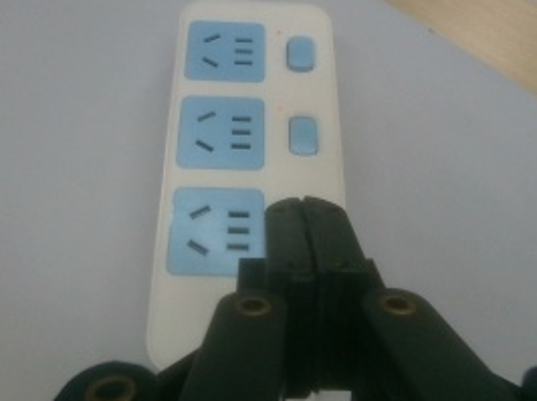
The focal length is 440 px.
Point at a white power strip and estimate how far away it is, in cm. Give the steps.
Pixel: (255, 150)
Edges: (164, 179), (343, 198)
Size in pixels = √((343 - 164)² + (198 - 179)²) = 180 px
True size ≈ 7.0 cm
Depth = focal length · true size / size in pixels = 440 · 7.0 / 180 = 17.1 cm
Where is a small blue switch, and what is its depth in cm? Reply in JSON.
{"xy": [299, 45], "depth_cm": 19.8}
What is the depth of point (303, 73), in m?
0.19
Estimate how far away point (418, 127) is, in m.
0.22
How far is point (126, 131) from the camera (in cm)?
21.0
